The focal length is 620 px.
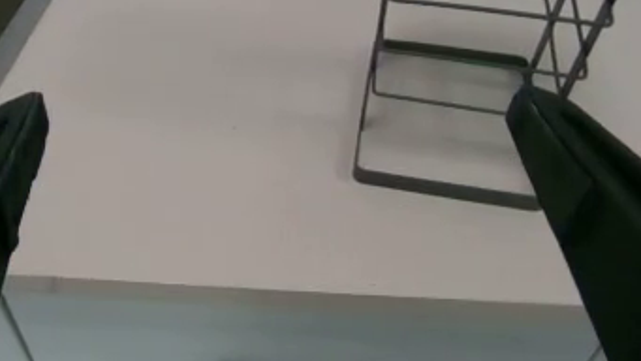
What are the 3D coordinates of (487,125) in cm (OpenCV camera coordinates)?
(11.4, -3.9, 44.6)

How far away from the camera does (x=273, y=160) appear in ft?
1.33

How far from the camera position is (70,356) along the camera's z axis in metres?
0.41

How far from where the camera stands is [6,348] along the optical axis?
1.348 feet

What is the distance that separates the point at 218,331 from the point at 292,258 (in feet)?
0.28

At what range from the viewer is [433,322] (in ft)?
1.30

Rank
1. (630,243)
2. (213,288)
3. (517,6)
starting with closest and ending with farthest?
1. (630,243)
2. (213,288)
3. (517,6)

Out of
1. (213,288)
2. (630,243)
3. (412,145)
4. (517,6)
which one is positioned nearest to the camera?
(630,243)

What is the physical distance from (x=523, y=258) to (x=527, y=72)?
179 mm

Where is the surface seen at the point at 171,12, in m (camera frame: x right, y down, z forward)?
(-0.131, -0.147, 0.520)

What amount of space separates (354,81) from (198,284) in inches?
8.23

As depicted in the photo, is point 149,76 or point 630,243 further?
point 149,76

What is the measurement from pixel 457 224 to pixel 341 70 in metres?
0.16

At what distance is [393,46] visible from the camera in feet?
1.64

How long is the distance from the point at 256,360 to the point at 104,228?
5.64 inches

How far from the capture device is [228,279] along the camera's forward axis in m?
0.34

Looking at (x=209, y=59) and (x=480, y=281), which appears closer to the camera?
(x=480, y=281)

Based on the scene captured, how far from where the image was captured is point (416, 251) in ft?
1.20

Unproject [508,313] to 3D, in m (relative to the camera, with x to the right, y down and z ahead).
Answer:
(0.100, 0.071, 0.353)

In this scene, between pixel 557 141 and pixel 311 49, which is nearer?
pixel 557 141

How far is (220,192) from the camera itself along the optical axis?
38.1 cm

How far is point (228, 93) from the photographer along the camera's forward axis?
1.471ft

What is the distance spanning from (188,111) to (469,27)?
25.7 cm
